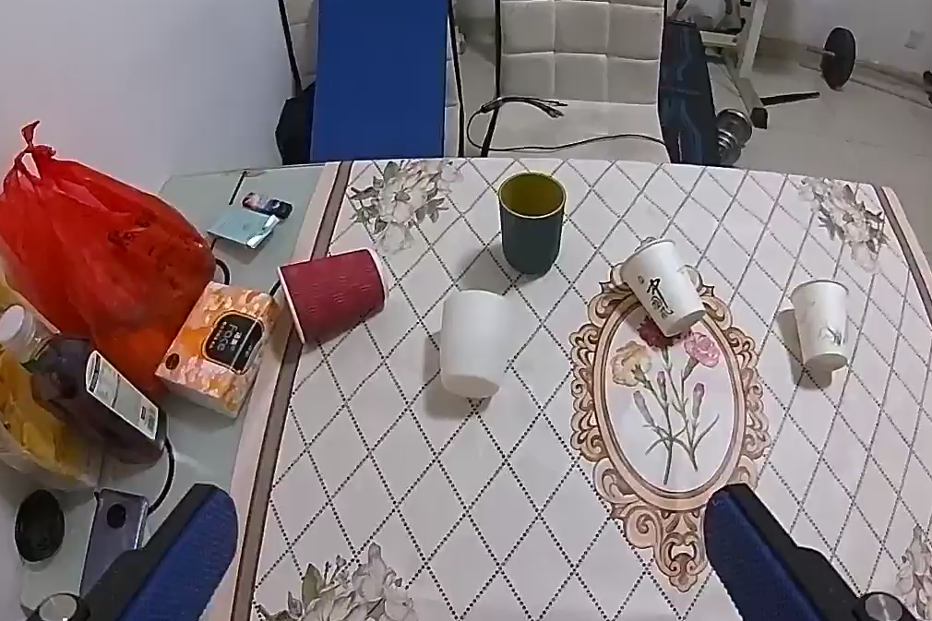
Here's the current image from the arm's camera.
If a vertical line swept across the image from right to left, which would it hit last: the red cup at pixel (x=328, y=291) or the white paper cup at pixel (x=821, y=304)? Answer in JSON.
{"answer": "the red cup"}
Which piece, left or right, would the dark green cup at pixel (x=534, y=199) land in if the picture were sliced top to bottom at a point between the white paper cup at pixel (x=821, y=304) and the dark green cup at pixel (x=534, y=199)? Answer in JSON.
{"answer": "left"}
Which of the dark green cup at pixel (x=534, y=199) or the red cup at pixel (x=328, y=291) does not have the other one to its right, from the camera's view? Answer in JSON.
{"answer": "the dark green cup"}
